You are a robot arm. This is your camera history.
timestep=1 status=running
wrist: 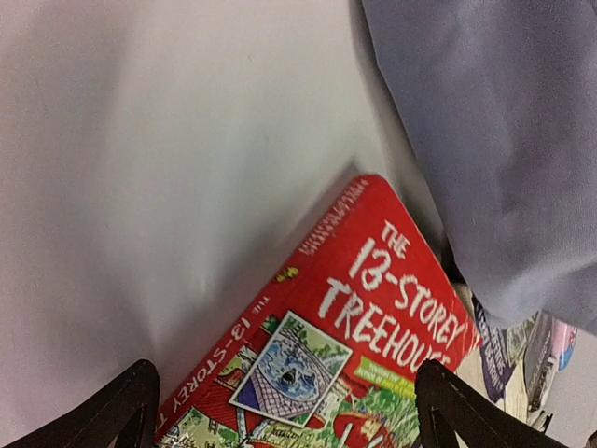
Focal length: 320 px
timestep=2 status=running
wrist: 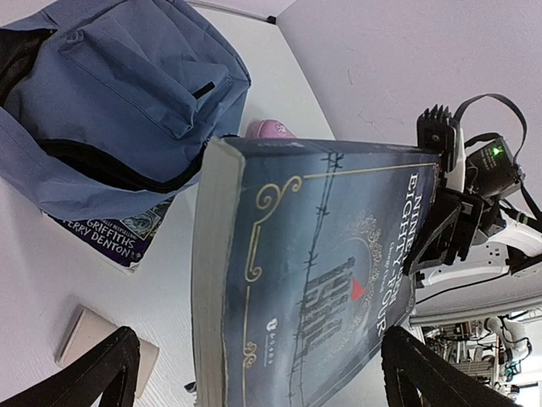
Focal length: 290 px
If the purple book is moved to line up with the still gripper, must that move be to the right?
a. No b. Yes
b
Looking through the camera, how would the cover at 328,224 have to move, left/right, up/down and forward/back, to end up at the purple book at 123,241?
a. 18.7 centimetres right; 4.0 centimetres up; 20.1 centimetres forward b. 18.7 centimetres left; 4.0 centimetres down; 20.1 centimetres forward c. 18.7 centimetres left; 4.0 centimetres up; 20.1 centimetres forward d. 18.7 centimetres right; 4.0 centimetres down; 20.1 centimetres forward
b
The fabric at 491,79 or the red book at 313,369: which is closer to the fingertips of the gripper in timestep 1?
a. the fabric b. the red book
b
